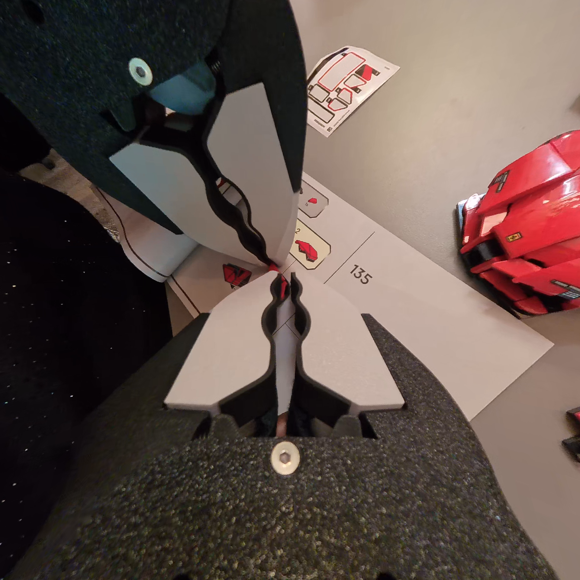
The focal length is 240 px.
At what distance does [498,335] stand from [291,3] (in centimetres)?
31.8

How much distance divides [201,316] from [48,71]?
0.083m

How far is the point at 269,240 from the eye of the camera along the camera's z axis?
0.128m

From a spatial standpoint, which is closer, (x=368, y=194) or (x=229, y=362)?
(x=229, y=362)

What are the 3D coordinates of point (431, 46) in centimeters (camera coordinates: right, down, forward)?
(9.4, -16.2, 16.2)

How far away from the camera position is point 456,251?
0.127 m

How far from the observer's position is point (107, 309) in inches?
7.28

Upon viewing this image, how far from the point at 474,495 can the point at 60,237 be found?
0.899 ft

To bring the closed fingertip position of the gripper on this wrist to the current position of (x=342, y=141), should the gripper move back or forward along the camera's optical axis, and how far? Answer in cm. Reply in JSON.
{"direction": "forward", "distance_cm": 2.3}

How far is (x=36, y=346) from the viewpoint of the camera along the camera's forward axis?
142mm

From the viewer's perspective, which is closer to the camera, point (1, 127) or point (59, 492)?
point (59, 492)

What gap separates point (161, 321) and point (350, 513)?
7.08 inches

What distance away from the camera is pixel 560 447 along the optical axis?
9.7cm

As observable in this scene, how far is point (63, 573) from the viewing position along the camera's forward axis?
37 mm

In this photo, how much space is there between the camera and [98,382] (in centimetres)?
15.7

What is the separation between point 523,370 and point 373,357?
0.082m

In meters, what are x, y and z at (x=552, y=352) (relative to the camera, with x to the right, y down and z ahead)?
(0.113, 0.027, 0.105)

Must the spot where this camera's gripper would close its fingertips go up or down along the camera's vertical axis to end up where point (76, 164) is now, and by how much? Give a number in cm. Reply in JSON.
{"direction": "up", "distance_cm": 3.8}

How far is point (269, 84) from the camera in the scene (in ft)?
0.255

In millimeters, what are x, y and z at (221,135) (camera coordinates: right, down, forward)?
(-25, -56, 87)

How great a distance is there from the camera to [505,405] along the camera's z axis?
0.105 meters

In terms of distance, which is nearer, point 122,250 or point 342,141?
point 342,141

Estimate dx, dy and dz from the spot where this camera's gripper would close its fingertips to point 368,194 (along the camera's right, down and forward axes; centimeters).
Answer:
(5.0, -5.1, 0.7)

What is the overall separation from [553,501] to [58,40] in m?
0.221

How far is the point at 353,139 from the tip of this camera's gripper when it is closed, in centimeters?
10.5

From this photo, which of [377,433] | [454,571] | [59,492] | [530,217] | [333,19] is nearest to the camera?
[454,571]

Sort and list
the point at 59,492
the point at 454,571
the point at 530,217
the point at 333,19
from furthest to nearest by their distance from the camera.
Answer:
1. the point at 333,19
2. the point at 59,492
3. the point at 530,217
4. the point at 454,571
